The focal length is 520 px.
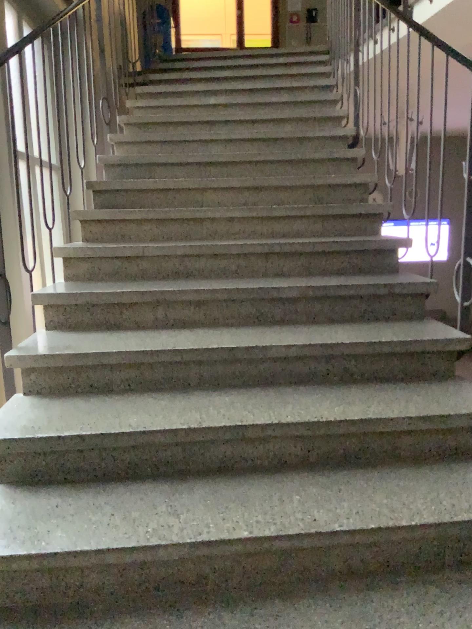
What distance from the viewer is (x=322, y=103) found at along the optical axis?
3891mm

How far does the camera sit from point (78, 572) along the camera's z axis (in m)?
1.26

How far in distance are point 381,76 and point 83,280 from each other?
6.23 ft

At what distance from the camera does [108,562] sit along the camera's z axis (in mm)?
1271

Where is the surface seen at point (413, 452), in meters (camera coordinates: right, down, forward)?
(0.55, 0.45, 1.60)

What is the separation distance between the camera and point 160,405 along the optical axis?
1.65m

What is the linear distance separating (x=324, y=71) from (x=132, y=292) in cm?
314

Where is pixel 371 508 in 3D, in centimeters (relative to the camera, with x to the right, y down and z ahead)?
(35, 52, 135)

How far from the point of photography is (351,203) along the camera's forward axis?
274 cm

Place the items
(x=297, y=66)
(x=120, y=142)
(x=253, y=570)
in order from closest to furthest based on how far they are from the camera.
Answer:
1. (x=253, y=570)
2. (x=120, y=142)
3. (x=297, y=66)

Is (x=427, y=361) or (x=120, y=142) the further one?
(x=120, y=142)

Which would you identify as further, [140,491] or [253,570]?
[140,491]

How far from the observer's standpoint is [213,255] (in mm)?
2375

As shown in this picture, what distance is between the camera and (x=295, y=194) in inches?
113

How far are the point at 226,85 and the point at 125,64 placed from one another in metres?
0.81

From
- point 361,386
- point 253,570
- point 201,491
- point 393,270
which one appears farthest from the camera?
point 393,270

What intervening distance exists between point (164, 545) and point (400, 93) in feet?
7.34

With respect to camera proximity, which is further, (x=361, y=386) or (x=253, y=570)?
(x=361, y=386)

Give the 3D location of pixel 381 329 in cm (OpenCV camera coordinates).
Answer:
(55, 8, 196)

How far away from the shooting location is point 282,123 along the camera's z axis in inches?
145

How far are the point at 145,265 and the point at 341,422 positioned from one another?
122cm

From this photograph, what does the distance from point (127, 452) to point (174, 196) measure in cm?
168

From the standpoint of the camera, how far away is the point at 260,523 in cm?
129
